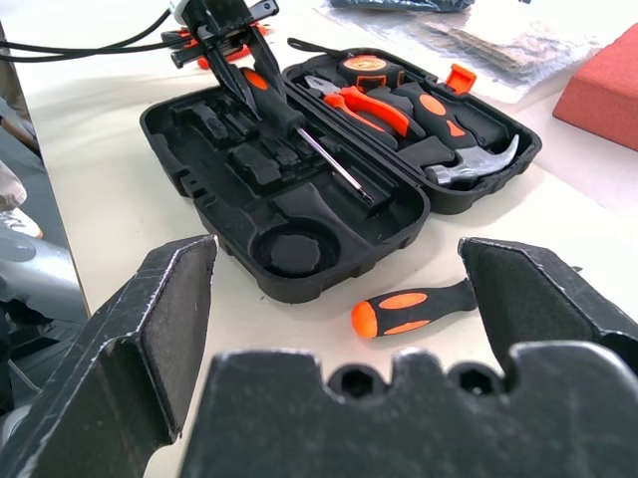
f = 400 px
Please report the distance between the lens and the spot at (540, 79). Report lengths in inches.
18.5
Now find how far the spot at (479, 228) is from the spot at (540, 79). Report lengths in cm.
28.2
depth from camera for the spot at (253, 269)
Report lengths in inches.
9.2
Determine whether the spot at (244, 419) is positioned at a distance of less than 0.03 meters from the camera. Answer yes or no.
no
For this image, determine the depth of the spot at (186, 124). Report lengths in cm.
36.3
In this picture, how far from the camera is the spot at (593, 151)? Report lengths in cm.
39.3
